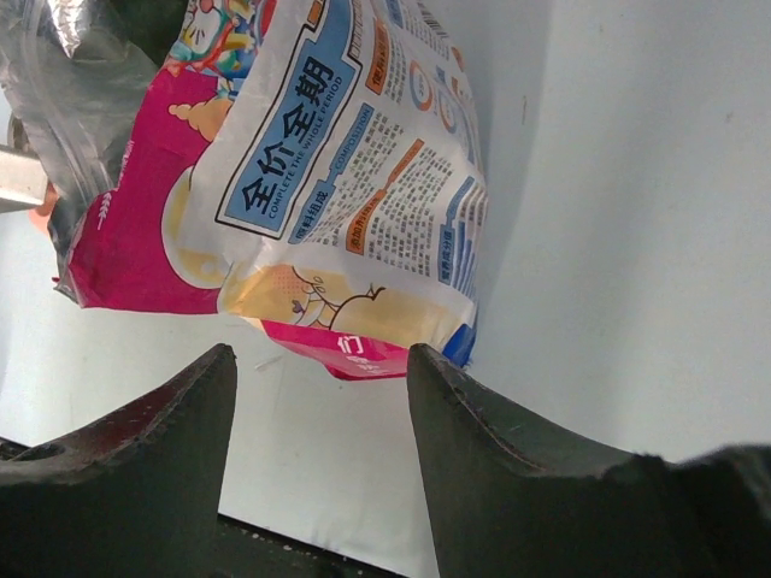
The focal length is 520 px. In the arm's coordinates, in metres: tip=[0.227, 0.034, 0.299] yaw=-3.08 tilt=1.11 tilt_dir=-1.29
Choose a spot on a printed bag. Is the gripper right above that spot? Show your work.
Printed bag: at (337, 181)
Going straight down, the gripper lands at: (473, 371)
Gap right in the image: about -0.021 m
Gap up in the image: about 0.080 m
Image right, in the arm's axes = (cos(yaw), sin(yaw)) = (cos(-3.08), sin(-3.08)) = (-0.998, -0.062)
Image up, in the arm's axes = (-sin(yaw), cos(yaw)) = (0.062, -0.998)
Move = gap right * image right + gap up * image up = -0.021 * (-0.998, -0.062) + 0.080 * (0.062, -0.998) = (0.026, -0.079) m
New position = tip + move = (0.227, 0.034) + (0.026, -0.079) = (0.253, -0.045) m
Distance to move = sqrt(0.026^2 + (-0.079)^2) = 0.083 m
Lined up (within 0.02 m)? 0.083 >= 0.02, so no
